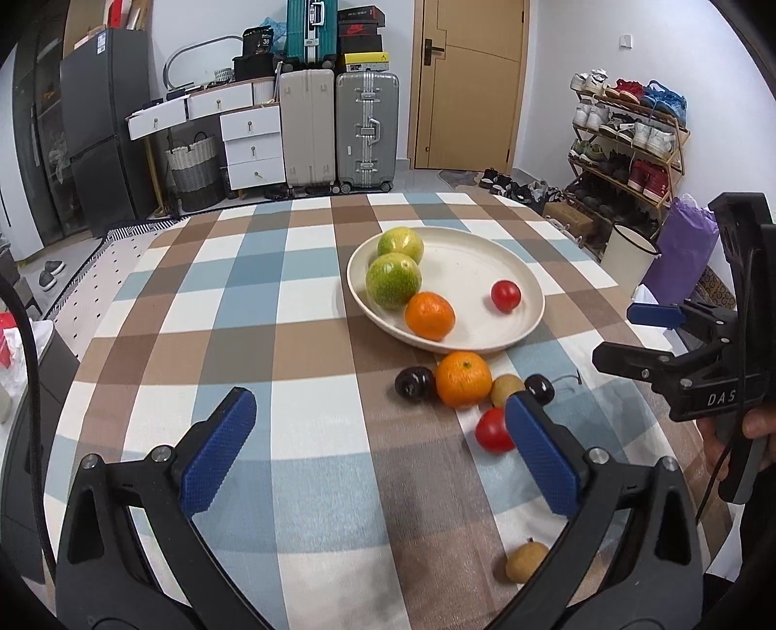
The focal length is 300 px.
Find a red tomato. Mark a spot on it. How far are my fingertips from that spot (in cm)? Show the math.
Where the fingertips would meet: at (379, 381), depth ~ 13.1 cm
Red tomato: at (506, 295), depth ~ 26.4 cm
Ahead = object depth - fingertip depth = 26.4 - 13.1 = 13.3 cm
Right of the fingertips ~ 11.9 cm
Down from the fingertips ~ -4.3 cm
Distance = sqrt(ahead**2 + right**2 + down**2) = sqrt(13.3**2 + 11.9**2 + (-4.3)**2) = 18.4 cm
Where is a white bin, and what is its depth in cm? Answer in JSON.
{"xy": [628, 255], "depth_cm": 86.4}
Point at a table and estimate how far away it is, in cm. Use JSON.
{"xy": [203, 310], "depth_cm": 26.9}
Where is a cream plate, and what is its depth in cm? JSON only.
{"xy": [485, 261], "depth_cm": 34.1}
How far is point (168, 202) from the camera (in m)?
1.525
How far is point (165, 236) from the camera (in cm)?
39.4
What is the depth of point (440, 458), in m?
0.173
